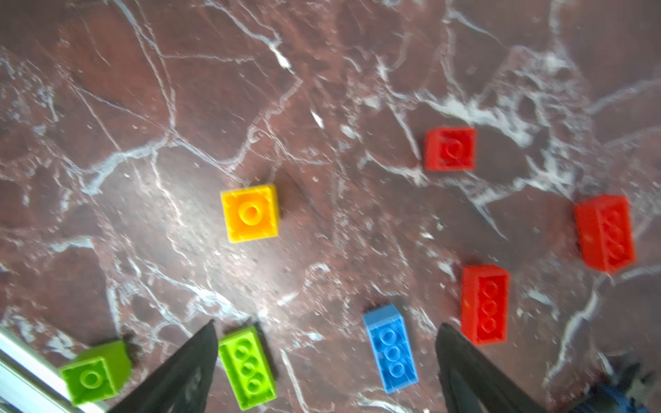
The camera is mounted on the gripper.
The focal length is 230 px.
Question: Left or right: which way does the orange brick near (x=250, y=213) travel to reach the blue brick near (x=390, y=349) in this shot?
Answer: right

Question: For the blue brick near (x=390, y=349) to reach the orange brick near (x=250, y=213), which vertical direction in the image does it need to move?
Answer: up

